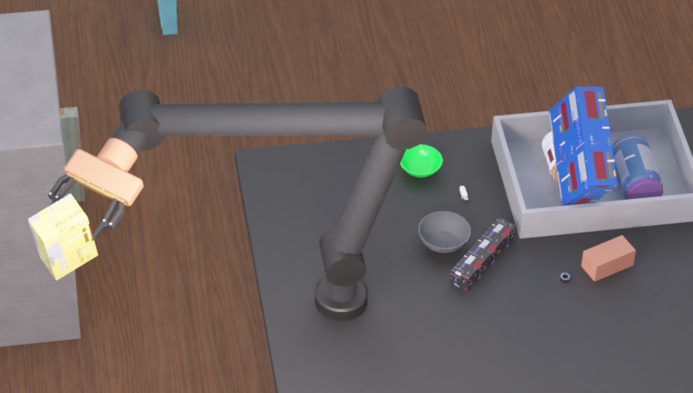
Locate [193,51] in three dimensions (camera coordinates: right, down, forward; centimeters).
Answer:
(-44.2, -41.9, 667.3)

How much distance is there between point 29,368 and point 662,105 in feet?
5.830

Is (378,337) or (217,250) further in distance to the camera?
(217,250)

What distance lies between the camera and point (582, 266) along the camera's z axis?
190.60 inches

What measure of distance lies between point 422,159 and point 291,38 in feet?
5.724

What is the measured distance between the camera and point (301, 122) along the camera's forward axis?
14.571 ft

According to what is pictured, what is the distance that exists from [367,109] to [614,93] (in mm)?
2304

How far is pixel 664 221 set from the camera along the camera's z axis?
493.1 centimetres

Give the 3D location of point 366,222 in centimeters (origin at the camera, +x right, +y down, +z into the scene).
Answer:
(3.9, 5.1, 455.4)

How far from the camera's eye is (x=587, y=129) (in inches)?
189.53

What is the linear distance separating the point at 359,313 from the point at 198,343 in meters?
1.243

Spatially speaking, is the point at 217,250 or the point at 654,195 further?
the point at 217,250

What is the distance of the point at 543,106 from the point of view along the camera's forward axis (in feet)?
21.471

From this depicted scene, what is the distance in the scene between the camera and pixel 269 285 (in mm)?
4786

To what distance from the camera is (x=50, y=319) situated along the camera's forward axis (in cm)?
582.0

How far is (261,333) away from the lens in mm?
5918
